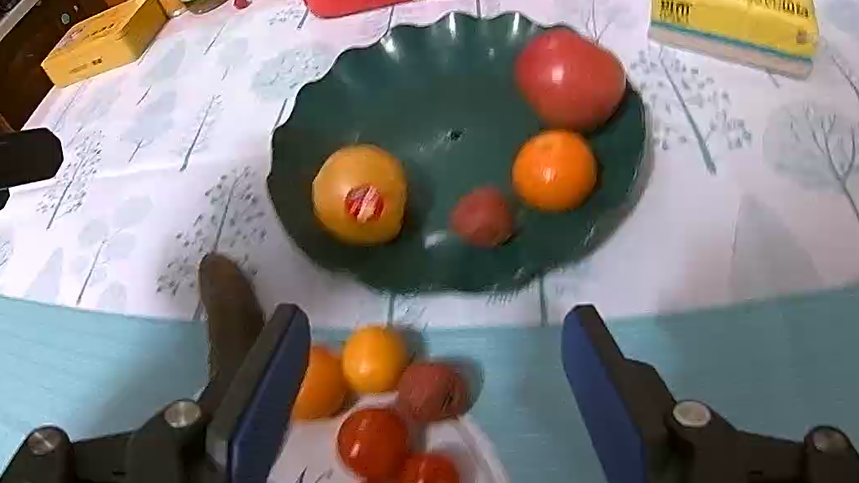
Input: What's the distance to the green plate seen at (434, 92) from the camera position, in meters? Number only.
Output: 0.366
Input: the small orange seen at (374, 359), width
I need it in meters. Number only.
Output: 0.031
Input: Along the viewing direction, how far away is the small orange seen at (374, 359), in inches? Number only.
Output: 8.7
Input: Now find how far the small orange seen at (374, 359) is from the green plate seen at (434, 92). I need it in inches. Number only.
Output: 8.2
